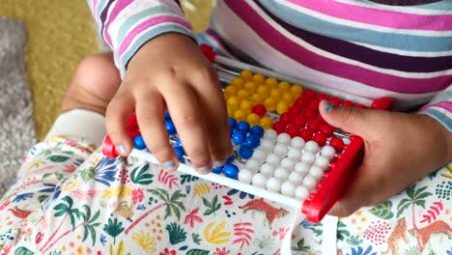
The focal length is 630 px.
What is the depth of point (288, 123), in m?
0.57
